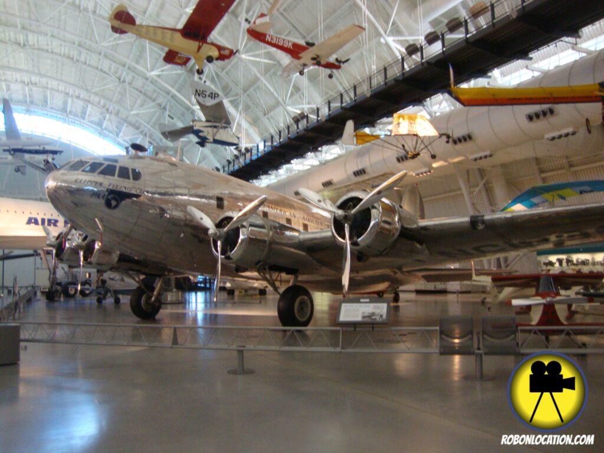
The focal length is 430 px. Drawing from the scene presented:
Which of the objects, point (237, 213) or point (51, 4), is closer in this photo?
point (237, 213)

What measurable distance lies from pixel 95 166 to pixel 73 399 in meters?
5.99

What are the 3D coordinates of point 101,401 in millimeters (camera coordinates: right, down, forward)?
(-2291, 2002, 4930)

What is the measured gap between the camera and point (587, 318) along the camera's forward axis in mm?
13836

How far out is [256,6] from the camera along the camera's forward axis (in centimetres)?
2845

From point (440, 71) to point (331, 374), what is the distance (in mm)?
18161

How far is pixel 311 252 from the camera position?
10.3m

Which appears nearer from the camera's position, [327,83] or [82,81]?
[327,83]

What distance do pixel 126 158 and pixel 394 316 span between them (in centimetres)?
983

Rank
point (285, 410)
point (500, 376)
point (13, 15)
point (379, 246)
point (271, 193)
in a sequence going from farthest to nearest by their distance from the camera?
point (13, 15)
point (271, 193)
point (379, 246)
point (500, 376)
point (285, 410)

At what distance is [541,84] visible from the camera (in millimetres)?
17734

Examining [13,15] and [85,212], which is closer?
[85,212]

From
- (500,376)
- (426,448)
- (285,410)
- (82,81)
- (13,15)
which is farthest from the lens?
(82,81)

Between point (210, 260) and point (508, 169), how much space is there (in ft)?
70.3

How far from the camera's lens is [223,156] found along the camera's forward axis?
166 ft

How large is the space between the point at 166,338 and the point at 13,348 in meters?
3.21

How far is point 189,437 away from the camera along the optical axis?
148 inches

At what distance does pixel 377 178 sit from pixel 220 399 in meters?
24.1

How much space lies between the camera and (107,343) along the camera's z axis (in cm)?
677

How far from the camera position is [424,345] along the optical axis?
8.45m

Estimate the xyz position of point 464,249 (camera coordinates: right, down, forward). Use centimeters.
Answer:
(380, 53, 1010)

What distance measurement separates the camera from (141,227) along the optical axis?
9758 mm

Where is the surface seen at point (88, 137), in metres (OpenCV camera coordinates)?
(-26.83, -11.21, 54.22)
